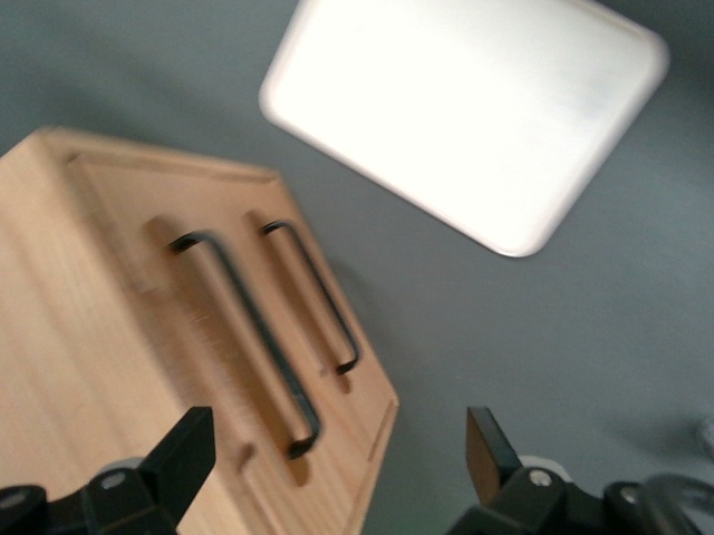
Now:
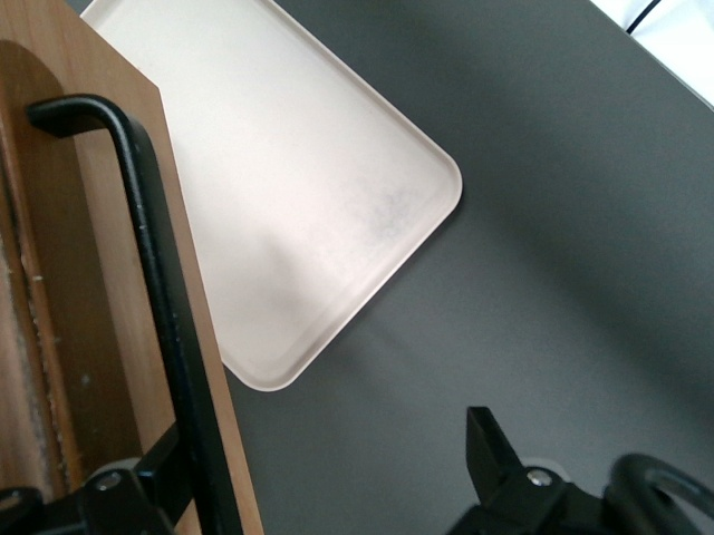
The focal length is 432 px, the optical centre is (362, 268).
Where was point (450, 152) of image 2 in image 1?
[642, 21]
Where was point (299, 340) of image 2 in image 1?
[539, 215]
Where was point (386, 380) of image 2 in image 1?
[618, 228]
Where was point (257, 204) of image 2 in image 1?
[480, 119]
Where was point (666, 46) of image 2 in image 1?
out of view
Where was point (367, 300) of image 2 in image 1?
[590, 169]
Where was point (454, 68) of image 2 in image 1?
out of view
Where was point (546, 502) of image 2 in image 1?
on the gripper
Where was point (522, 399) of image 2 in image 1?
out of view
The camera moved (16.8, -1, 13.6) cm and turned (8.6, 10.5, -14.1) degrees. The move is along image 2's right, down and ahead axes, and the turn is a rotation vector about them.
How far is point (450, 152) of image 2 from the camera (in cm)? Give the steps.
In image 1: (642, 21)
Lens distortion: small
Without the rotation = (642, 21) rotated by (-8.6, -10.5, 14.1) degrees = (564, 173)
Disparity in x = 564 − 450 = 114 px
Pixels from centre = 564 − 362 = 202 px
Depth = (focal length × move right − pixels from centre × move ahead) ÷ disparity = (432 × 16.8 − 202 × 13.6) ÷ 114 = (7257.6 − 2747.2) ÷ 114 = 4510.4 ÷ 114 = 39.6 cm
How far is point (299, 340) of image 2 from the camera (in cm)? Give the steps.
In image 1: (539, 215)
Lens distortion: small
Without the rotation = (539, 215) rotated by (-8.6, -10.5, 14.1) degrees = (452, 314)
Disparity in x = 452 − 299 = 153 px
Pixels from centre = 452 − 362 = 90 px
Depth = (focal length × move right − pixels from centre × move ahead) ÷ disparity = (432 × 16.8 − 90 × 13.6) ÷ 153 = (7257.6 − 1224) ÷ 153 = 6033.6 ÷ 153 = 39.4 cm
